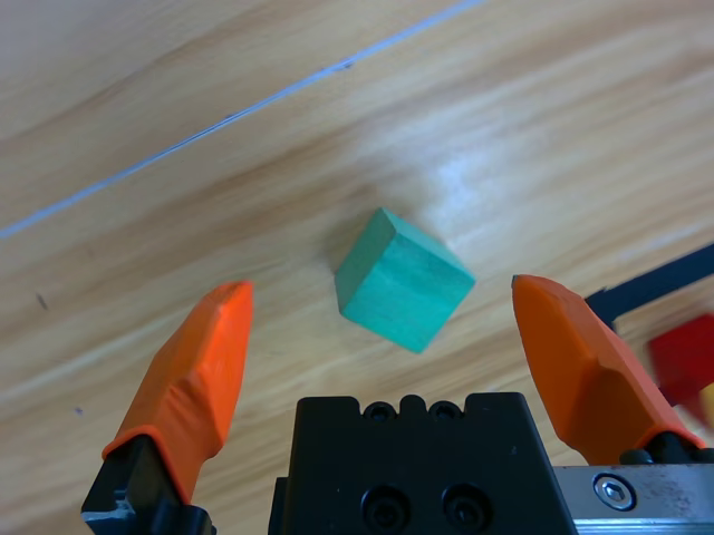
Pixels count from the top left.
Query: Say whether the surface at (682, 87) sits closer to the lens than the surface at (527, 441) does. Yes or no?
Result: no
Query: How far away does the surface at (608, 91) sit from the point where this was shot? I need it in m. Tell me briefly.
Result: Roughly 0.191 m from the viewpoint.
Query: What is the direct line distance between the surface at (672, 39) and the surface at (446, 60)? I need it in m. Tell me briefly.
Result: I'd say 0.098 m.
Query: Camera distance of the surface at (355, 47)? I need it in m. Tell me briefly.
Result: Maybe 0.174 m.
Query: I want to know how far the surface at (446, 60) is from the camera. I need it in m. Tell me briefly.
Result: The depth is 0.179 m.
